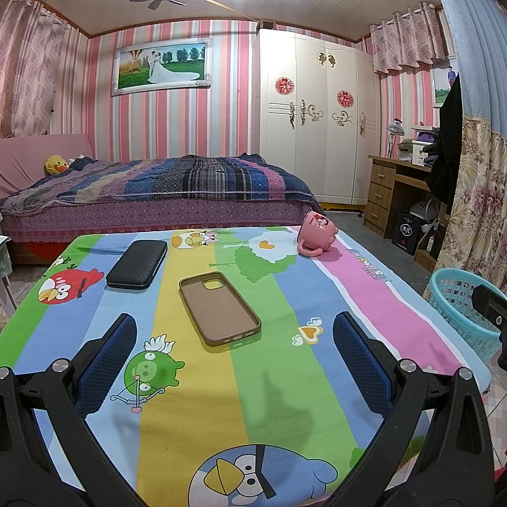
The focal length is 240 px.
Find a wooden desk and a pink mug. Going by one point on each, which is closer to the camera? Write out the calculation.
Wooden desk: pixel (393, 191), depth ≈ 175.5 cm
Pink mug: pixel (316, 235), depth ≈ 47.7 cm
Depths: 47.7 < 175.5
Closer: pink mug
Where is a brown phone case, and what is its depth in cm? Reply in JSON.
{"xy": [220, 308], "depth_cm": 32.9}
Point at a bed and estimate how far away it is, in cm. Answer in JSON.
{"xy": [155, 195], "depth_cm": 116.3}
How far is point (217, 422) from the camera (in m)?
0.178
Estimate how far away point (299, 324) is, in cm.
30.1
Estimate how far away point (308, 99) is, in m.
2.202
